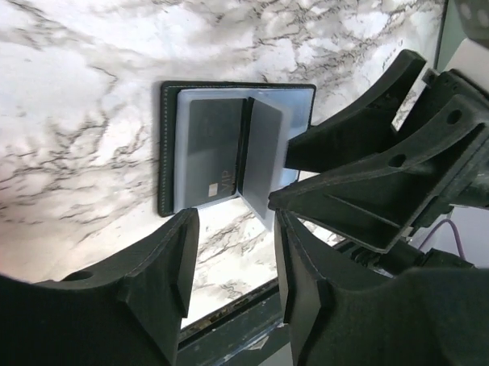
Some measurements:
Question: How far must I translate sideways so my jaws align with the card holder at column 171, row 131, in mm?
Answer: left 48 mm

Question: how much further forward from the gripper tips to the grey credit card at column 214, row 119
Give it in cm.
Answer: 10.1 cm

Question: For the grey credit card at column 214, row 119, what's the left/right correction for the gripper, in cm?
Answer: left 2.0 cm

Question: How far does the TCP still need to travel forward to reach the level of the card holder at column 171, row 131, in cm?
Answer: 8.5 cm

